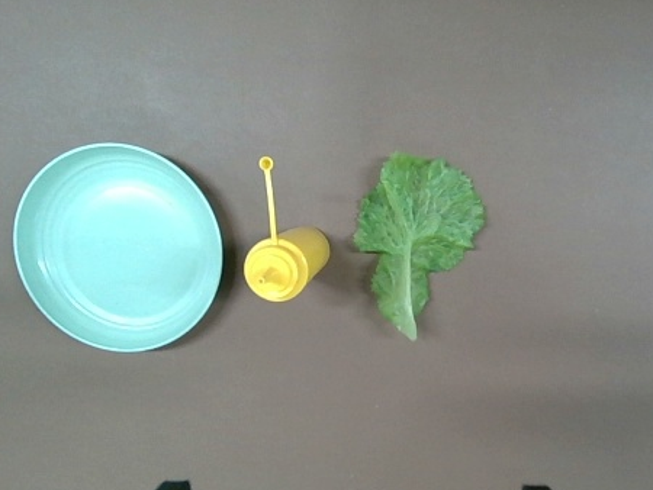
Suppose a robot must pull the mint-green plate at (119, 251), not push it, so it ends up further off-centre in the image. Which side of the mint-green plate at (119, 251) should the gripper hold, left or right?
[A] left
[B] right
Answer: [A]
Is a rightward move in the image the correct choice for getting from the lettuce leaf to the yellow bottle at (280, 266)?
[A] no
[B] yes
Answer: [A]
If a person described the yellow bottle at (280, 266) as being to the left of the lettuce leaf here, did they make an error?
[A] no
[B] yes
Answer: [A]
